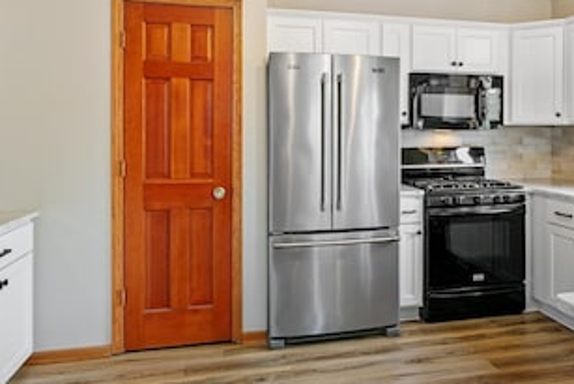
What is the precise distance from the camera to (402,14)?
4.30 meters

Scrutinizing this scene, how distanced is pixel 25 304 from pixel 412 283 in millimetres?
2237

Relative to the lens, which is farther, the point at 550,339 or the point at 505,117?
the point at 505,117

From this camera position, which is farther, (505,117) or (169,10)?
(505,117)

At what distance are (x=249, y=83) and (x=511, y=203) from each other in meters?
1.94

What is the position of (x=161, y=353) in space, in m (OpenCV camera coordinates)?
(-0.69, 0.90, 3.48)

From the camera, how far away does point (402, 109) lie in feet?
13.2

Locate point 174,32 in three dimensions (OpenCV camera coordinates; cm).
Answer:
(-65, -95, 336)

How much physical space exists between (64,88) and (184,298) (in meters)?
1.38

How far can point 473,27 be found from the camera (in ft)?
13.3

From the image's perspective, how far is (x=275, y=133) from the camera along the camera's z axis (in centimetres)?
336

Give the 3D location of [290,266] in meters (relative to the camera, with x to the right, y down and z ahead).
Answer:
(0.04, 0.43, 3.46)

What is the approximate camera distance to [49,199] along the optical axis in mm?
3357

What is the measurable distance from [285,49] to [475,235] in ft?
5.90

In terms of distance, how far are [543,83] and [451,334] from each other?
6.50 feet

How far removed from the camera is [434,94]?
13.2 feet

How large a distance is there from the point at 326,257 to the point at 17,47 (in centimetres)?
210

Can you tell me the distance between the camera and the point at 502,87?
413 cm

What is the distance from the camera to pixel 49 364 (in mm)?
3400

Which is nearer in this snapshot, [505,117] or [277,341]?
[277,341]

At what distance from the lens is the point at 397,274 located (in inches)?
141
